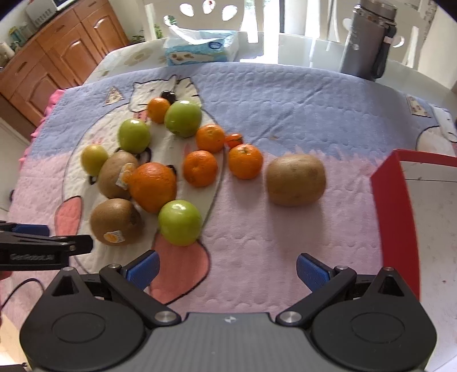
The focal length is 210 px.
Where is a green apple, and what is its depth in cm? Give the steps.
Pixel: (180, 219)
Endpoints: (176, 200), (185, 246)
Apparent size = √((185 - 176)² + (246 - 200)²) = 47 px
Actual size ≈ 4.7 cm
Depth = focal length × actual size / apparent size = 210 × 4.7 / 47 = 21.0 cm
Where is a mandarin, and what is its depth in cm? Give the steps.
Pixel: (199, 164)
Endpoints: (199, 150), (201, 186)
Apparent size = √((201 - 199)² + (186 - 150)²) = 36 px
Actual size ≈ 4.0 cm
Depth = focal length × actual size / apparent size = 210 × 4.0 / 36 = 23.3 cm
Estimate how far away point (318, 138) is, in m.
0.250
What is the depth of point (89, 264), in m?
0.229
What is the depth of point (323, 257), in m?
0.203
